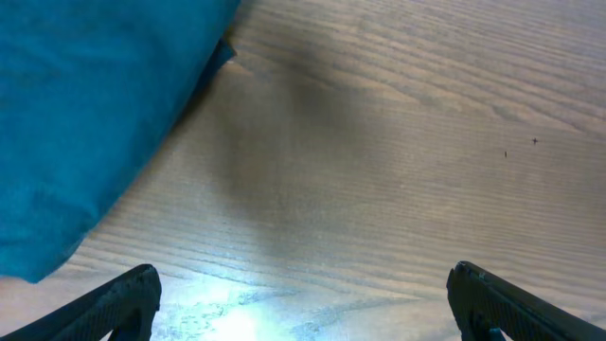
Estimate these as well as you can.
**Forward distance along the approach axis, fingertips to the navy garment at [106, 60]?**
12.4 centimetres

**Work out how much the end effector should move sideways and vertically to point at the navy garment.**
12.0 centimetres left, 5.1 centimetres up

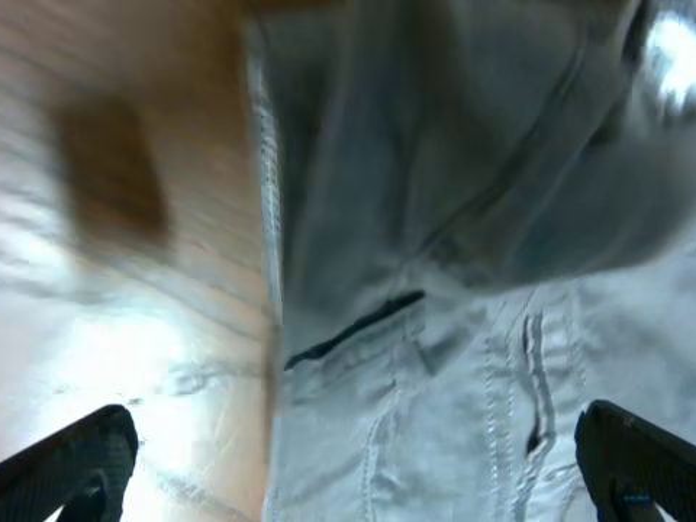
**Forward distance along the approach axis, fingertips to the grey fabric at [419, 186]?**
7.3 centimetres

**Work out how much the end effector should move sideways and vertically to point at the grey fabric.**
2.0 centimetres right, 2.8 centimetres up

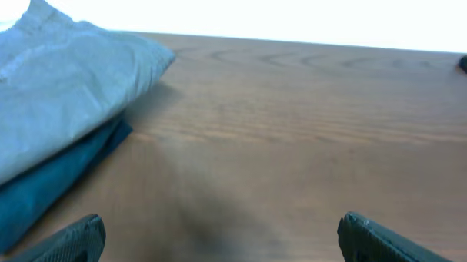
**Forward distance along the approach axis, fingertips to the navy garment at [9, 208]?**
8.1 centimetres

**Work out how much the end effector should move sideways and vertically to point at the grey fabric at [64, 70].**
16.7 centimetres left, 2.2 centimetres up

